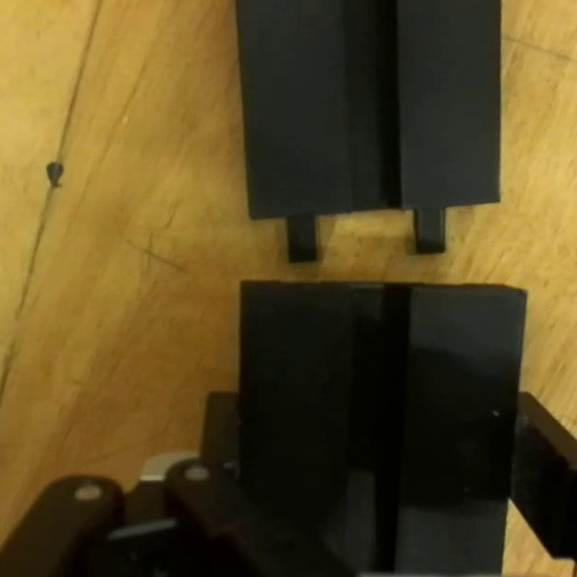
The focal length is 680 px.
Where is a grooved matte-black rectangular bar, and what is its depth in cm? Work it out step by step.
Location: (449, 28)
Edge pixels: (398, 103), (500, 103)
Size in pixels = 500 - 398 = 102 px
Actual size ≈ 2.5 cm
Depth = focal length * actual size / size in pixels = 680 * 2.5 / 102 = 16.7 cm
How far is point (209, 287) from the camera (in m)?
0.186
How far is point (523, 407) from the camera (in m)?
0.151
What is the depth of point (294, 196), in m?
0.170
